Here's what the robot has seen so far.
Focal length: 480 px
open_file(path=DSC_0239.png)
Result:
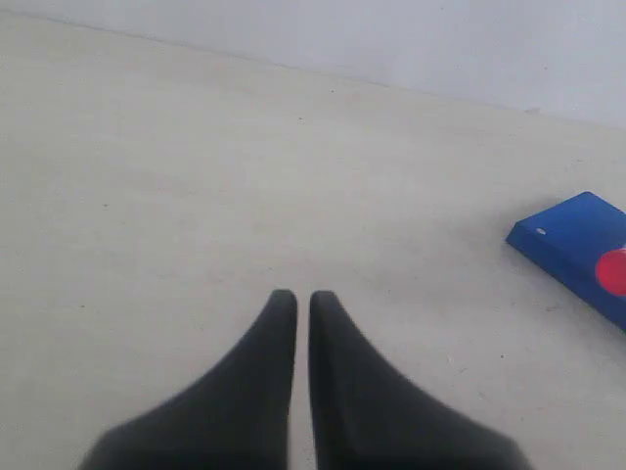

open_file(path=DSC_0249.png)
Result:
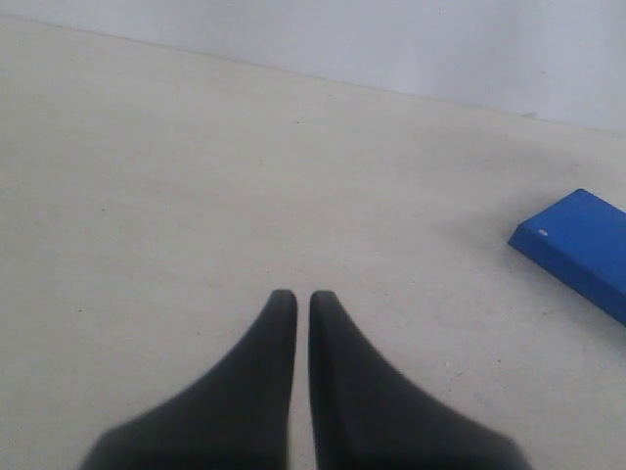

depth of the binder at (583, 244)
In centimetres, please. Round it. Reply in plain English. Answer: 41cm from the camera.
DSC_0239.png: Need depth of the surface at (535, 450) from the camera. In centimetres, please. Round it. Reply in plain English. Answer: Around 27cm.
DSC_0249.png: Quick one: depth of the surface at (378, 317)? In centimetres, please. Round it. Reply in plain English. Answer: The surface at (378, 317) sits about 33cm away.
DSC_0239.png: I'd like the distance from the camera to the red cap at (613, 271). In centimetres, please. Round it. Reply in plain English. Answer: 38cm.
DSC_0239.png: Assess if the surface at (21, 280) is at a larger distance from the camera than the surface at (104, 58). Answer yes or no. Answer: No.
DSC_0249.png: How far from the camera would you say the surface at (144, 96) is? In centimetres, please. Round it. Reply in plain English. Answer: It's 51cm away.
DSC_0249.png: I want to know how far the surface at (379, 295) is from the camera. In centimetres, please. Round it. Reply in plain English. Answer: Depth: 35cm.
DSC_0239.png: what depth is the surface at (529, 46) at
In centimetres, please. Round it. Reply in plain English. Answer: Looks like 61cm.
